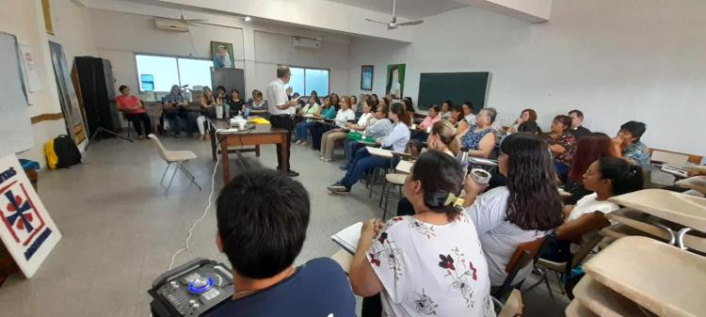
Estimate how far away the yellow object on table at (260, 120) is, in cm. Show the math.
Opposite edges: (248, 120), (269, 121)
True size ≈ 34.9 cm
Size in pixels = √((269 - 248)² + (121 - 120)²) = 21 px
Focal length ≈ 290 px
Distance from the camera = focal length · true size / size in pixels = 290 · 34.9 / 21 = 482.0 cm
